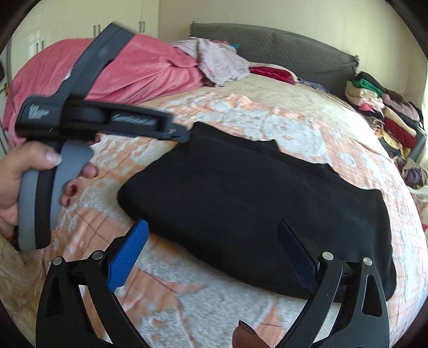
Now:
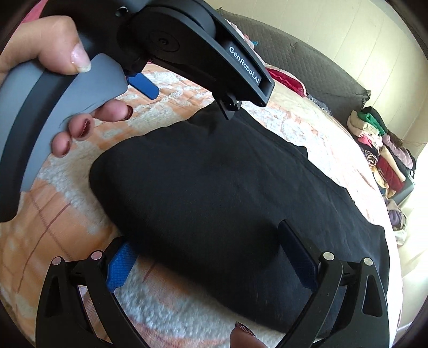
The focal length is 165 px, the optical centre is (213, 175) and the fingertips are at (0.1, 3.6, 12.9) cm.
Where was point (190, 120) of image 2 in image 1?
[174, 149]
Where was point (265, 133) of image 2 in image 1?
[234, 140]
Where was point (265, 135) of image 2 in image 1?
[234, 141]
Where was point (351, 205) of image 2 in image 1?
[331, 177]
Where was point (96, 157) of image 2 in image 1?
[119, 188]
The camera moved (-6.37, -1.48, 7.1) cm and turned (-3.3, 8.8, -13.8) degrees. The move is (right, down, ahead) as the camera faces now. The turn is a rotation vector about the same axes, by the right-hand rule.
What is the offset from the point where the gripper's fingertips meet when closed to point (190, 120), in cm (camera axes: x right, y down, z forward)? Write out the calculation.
Same point in image 1: (174, 149)
Lens distortion: small
Corrected for the turn = (174, 149) rotated by (3.3, -8.8, 13.8) degrees = (155, 125)
Parallax in x = 155 - 190 = -35 px
Pixels from centre = 155 - 213 = -58 px
Depth = (focal length * move right - pixels from centre * move ahead) / parallax = (165 * (-6.37) - (-58) * 7.1) / (-35) = (-1051.05 - (-411.8)) / (-35) = -639.25 / (-35) = 18.3 cm
Right of the camera ~ -2.7 cm
Down from the camera ~ -6.4 cm
Offset = (right, down, depth) - fingertips = (-2.7, -6.4, 18.3) - (0.1, 3.6, 12.9) = (-2.8, -10.0, 5.4) cm
Is that point where the fingertips would close? no
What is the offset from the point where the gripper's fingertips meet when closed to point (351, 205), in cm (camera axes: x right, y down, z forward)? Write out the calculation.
Same point in image 1: (331, 177)
Lens distortion: too large to triangulate
Depth by eye ~ 20.0 cm
Right of the camera ~ 23.4 cm
Down from the camera ~ 5.0 cm
Offset = (right, down, depth) - fingertips = (23.4, 5.0, 20.0) - (0.1, 3.6, 12.9) = (23.3, 1.4, 7.1) cm
Is that point where the fingertips would close? no
